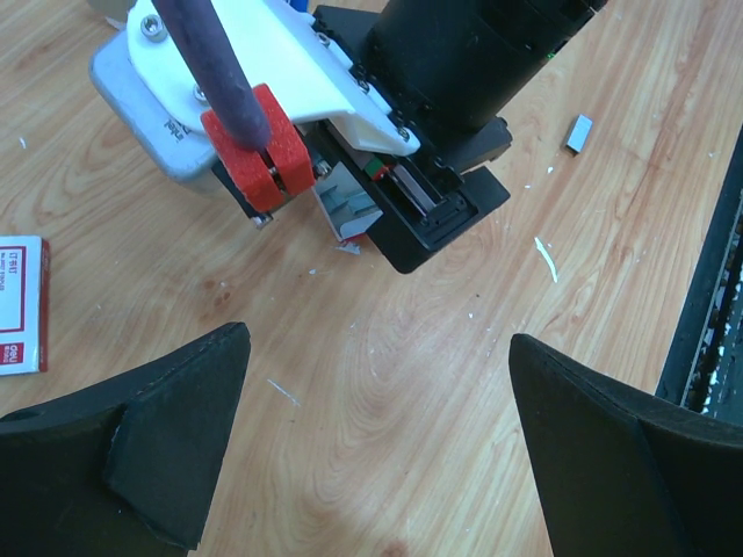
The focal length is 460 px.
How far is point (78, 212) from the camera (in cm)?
24.7
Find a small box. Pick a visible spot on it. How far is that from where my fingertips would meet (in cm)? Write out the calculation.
Where the fingertips would meet: pixel (376, 339), depth: about 14.9 cm
Small box: pixel (24, 254), depth: about 22.2 cm
Ahead = object depth - fingertip depth = 22.2 - 14.9 = 7.3 cm
Right of the fingertips: about -17.5 cm
Down from the fingertips: about -3.2 cm
Straight-line distance = sqrt(ahead^2 + right^2 + down^2) = sqrt(7.3^2 + (-17.5)^2 + (-3.2)^2) = 19.2 cm
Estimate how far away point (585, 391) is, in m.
0.094
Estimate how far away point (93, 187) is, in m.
0.252
